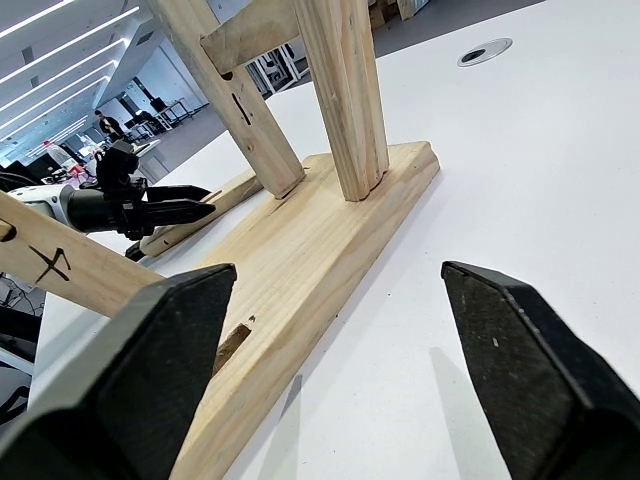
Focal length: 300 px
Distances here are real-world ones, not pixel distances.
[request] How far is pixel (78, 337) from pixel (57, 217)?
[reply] Approx. 13.8 centimetres.
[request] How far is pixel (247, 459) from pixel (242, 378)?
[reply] Approx. 3.9 centimetres.
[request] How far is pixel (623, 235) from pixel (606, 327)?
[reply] Approx. 4.6 centimetres.
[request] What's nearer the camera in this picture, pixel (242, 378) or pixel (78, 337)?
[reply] Pixel (242, 378).
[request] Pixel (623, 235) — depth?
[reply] Approx. 12.8 centimetres.
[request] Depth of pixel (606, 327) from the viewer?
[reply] Approx. 11.0 centimetres.
